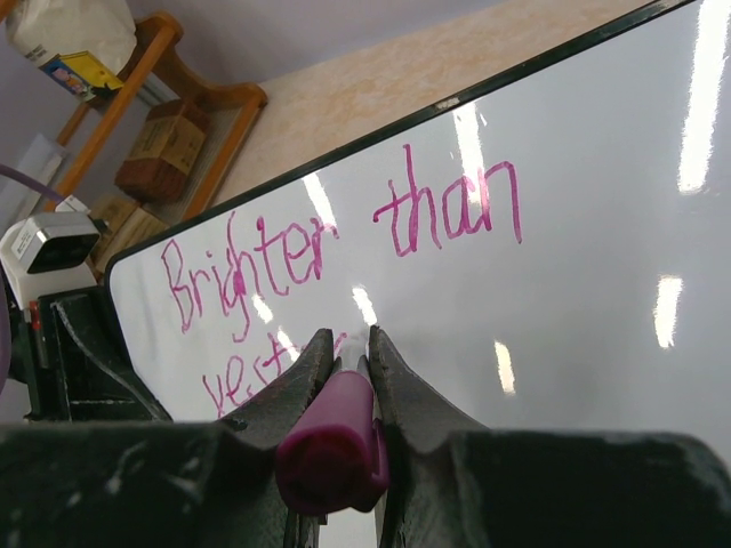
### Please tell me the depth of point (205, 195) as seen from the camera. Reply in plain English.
It's 634 millimeters away.

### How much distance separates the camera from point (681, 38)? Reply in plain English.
Roughly 147 millimeters.

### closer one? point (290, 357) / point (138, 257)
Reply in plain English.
The closer one is point (290, 357).

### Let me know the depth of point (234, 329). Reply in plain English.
The depth is 269 millimeters.

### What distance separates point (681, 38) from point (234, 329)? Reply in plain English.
Approximately 247 millimeters.

